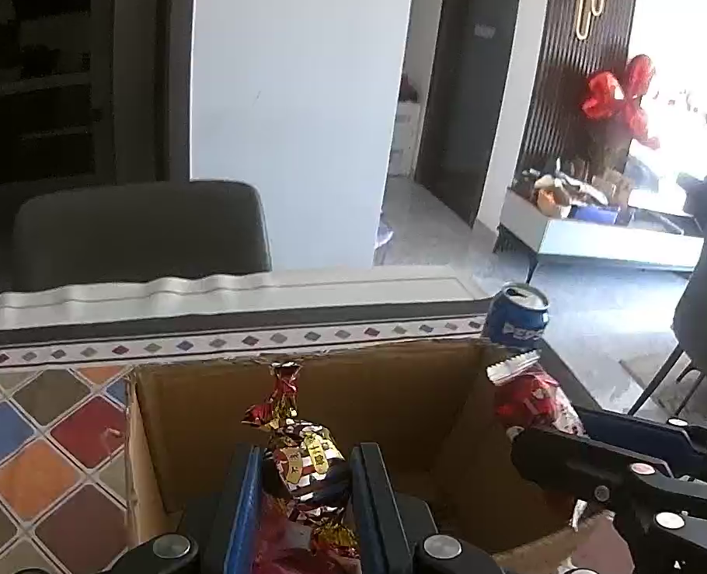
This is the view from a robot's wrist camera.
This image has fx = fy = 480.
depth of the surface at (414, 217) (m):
2.95
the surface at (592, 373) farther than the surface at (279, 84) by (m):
0.59
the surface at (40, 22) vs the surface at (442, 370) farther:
surface at (40, 22)
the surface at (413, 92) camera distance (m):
3.48
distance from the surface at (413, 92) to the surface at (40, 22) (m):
2.76
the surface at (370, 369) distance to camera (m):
0.29
